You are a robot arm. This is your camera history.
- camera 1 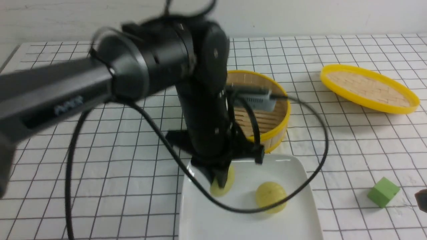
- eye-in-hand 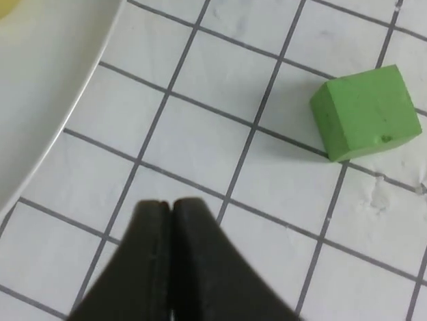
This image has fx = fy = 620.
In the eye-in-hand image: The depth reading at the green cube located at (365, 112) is 28.4 centimeters.
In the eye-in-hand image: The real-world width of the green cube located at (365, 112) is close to 4.5 centimeters.
